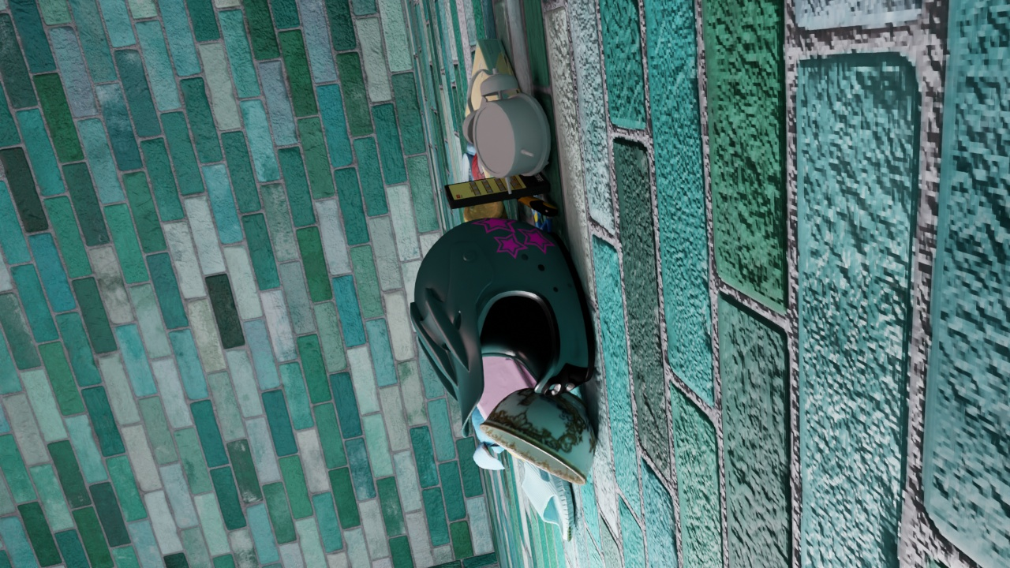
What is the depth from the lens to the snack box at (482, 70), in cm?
107.8
